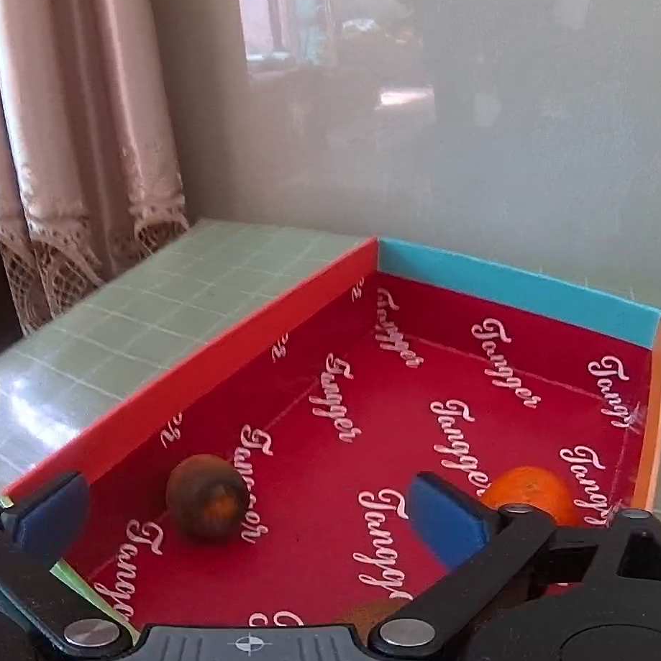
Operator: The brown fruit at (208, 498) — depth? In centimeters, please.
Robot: 19.5cm
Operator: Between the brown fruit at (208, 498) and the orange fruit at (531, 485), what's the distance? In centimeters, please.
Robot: 11.8cm
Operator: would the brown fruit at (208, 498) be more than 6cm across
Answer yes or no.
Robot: no
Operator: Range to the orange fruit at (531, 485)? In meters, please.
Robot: 0.164m
